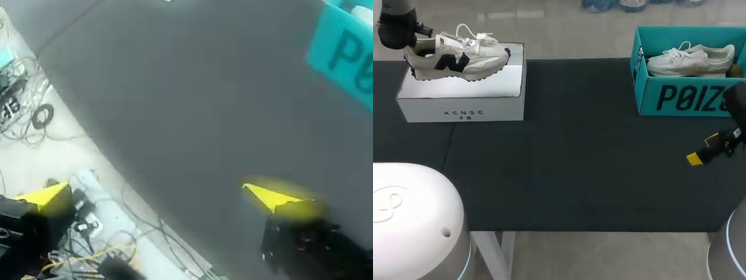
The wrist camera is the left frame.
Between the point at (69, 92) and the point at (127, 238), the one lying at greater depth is the point at (127, 238).
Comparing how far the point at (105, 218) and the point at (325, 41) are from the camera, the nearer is the point at (325, 41).
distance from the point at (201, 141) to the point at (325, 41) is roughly 292 mm
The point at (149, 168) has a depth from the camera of 395 mm.
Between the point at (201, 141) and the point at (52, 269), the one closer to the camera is the point at (201, 141).
